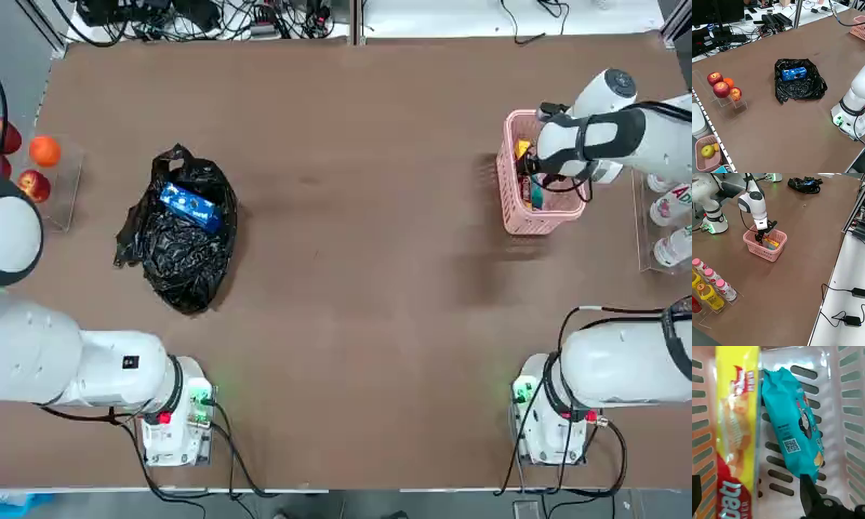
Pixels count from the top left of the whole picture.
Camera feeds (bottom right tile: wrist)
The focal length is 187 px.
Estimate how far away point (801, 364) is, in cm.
22.6
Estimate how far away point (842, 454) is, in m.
0.22
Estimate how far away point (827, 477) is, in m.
0.23
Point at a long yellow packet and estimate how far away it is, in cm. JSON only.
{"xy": [735, 435], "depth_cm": 14.1}
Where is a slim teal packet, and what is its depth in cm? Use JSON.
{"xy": [793, 420], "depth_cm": 18.4}
